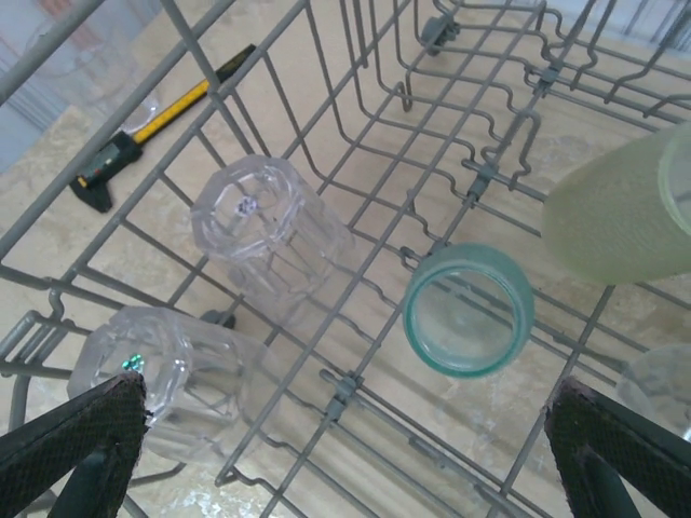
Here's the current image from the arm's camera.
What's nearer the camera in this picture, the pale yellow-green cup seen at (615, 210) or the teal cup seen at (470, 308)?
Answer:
the pale yellow-green cup
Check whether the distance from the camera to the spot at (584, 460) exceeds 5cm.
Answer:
yes
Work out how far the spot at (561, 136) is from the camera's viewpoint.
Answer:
36.0cm
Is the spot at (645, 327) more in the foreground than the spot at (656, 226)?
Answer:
no
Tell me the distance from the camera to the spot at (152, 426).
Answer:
19.6cm
